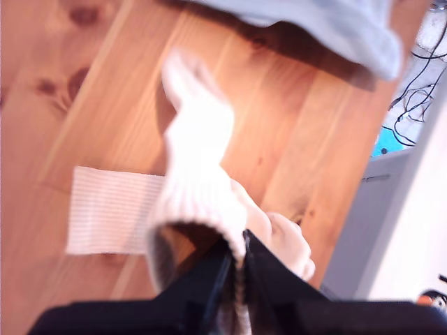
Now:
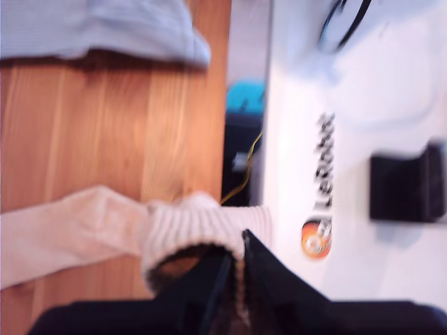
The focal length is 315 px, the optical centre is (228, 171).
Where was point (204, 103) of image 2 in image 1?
[360, 123]
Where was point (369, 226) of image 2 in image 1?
out of view
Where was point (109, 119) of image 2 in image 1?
[259, 106]
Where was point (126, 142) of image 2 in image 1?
[267, 137]
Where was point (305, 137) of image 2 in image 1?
out of view
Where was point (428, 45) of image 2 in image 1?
out of view
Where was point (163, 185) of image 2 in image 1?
[288, 198]
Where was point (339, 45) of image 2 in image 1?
out of view
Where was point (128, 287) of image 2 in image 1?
hidden
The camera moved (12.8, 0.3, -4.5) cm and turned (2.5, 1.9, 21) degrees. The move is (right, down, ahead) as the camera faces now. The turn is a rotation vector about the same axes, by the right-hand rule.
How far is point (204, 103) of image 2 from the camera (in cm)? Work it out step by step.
Same point in image 1: (360, 123)
Lens distortion: small
Corrected for the turn = (360, 123) rotated by (-2.5, -1.9, -21) degrees = (324, 96)
Disparity in x = 324 - 204 = 120 px
Pixels from centre = 324 - 228 = 96 px
Depth = (focal length · move right - pixels from centre · move ahead) / disparity = (315 · 12.8 - 96 · (-4.5)) / 120 = (4032 - (-432)) / 120 = 4464 / 120 = 37.2 cm
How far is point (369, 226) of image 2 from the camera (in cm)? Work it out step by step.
Same point in image 1: out of view, so can't triangulate
Depth by eye ≈ 38.5 cm
